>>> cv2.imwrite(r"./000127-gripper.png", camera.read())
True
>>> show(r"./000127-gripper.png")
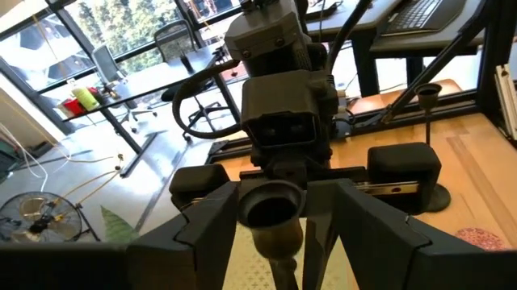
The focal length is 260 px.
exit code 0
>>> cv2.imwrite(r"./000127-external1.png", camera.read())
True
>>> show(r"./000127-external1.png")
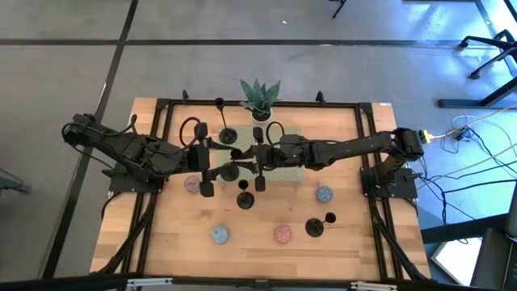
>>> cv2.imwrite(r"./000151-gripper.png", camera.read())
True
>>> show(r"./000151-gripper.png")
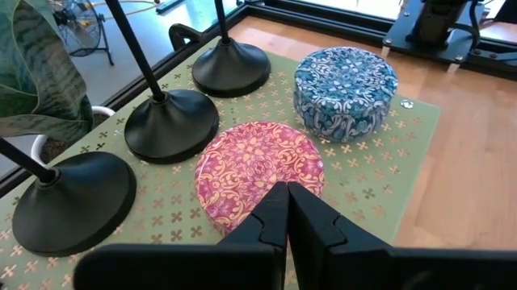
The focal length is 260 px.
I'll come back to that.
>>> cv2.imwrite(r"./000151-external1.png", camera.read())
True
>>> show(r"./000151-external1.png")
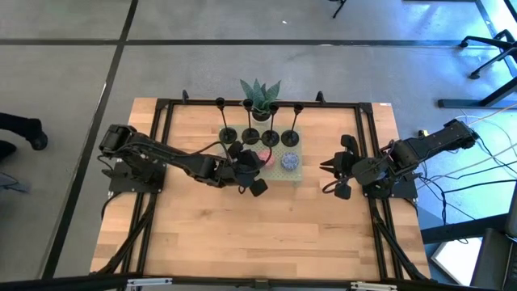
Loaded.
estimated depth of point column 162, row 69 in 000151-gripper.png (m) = 0.5
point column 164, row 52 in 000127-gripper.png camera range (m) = 2.9
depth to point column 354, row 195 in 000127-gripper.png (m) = 0.1
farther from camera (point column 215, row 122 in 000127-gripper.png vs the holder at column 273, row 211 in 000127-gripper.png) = point column 215, row 122 in 000127-gripper.png
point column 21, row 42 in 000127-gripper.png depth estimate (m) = 3.9
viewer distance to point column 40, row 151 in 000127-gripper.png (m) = 4.5
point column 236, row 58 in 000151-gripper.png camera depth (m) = 0.2
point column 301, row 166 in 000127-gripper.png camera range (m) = 0.2
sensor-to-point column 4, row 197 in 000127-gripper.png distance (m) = 3.6
